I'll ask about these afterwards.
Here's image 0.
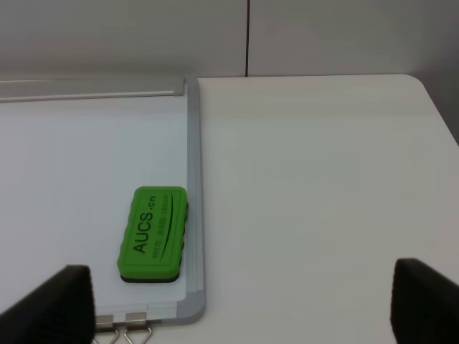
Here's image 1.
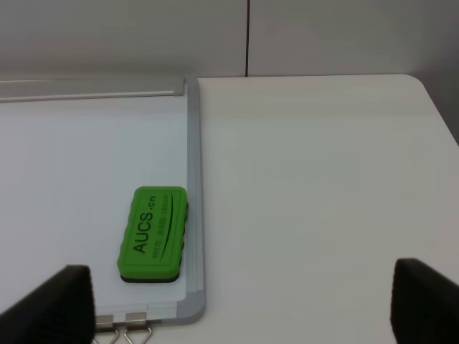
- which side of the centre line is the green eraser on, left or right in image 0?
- Left.
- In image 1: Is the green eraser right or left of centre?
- Left.
